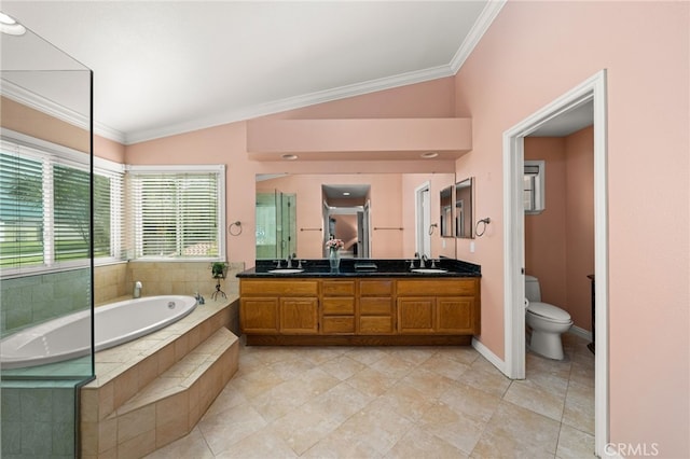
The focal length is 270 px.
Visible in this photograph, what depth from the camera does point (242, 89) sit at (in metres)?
2.79

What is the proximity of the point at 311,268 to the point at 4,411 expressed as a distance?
2.34 meters

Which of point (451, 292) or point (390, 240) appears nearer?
point (451, 292)

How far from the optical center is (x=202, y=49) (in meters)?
2.07

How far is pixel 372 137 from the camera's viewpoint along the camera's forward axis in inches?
110

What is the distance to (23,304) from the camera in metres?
1.44

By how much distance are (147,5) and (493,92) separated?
2.62 metres

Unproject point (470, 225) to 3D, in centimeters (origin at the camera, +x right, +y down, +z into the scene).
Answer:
(130, -4, 277)

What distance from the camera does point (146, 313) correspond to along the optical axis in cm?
289

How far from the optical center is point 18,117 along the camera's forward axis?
146cm

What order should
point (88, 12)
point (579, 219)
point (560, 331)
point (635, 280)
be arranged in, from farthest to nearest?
point (579, 219) → point (560, 331) → point (88, 12) → point (635, 280)

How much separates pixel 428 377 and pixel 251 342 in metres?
1.79

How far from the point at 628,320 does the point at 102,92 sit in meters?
3.98

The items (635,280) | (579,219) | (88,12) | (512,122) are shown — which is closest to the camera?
(635,280)

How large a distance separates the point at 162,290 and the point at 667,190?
419 cm

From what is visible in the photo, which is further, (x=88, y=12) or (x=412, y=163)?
(x=412, y=163)

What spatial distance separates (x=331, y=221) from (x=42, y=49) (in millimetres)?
2476

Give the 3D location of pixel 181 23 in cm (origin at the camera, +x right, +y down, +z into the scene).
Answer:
(-111, -140, 182)

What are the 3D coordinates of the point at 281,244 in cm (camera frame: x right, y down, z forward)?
(-76, 18, 325)

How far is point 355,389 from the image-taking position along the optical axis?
6.72 feet

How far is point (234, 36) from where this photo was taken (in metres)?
2.02

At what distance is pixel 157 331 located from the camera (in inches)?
80.7

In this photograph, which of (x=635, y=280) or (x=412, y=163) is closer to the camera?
(x=635, y=280)
